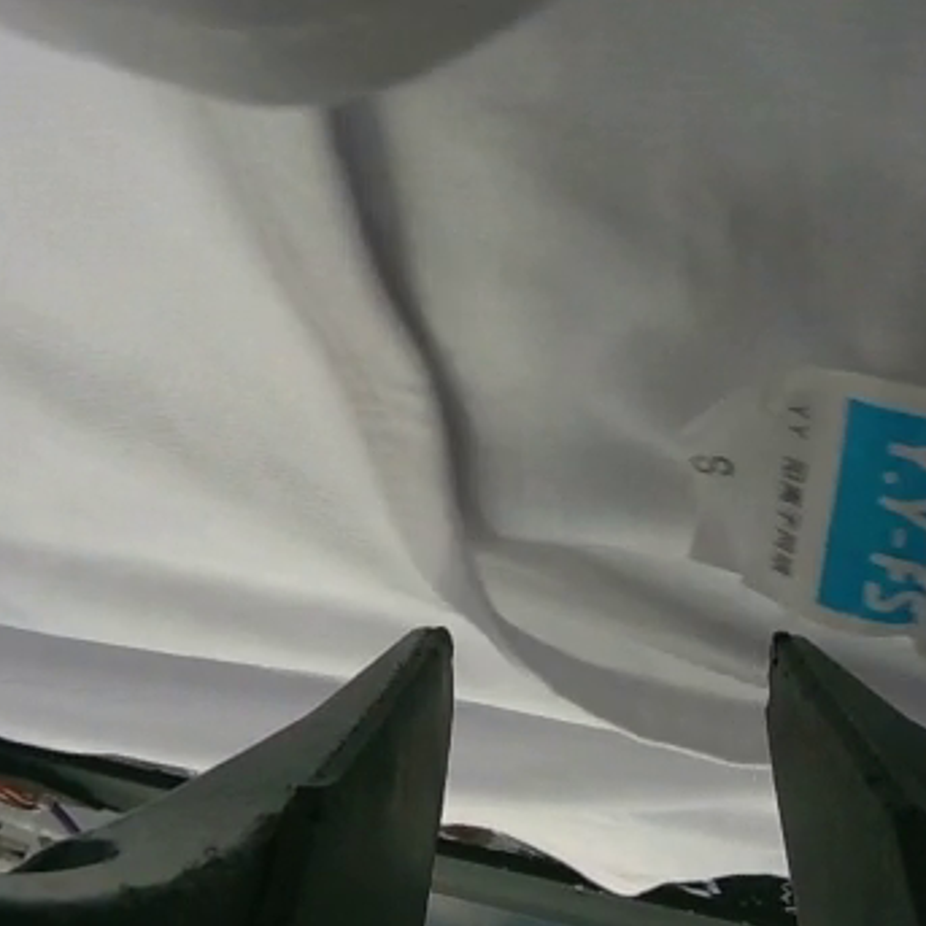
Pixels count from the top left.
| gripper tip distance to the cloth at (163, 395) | 0.071 meters |
